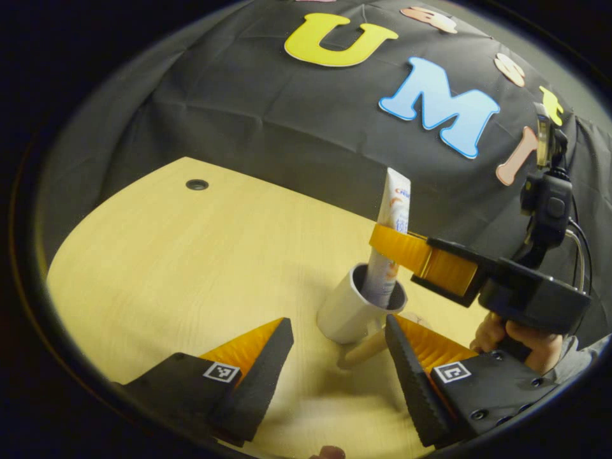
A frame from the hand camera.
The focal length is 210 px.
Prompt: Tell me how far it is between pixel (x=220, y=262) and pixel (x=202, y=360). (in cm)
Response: 25.7 centimeters

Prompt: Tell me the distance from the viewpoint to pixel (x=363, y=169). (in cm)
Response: 61.3 centimeters

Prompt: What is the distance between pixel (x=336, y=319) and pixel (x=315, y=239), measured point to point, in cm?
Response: 25.4 centimeters

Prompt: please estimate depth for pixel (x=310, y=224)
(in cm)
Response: 52.4 centimeters

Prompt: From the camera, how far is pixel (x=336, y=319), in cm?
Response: 24.3 centimeters

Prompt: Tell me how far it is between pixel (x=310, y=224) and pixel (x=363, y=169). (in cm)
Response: 27.9 centimeters

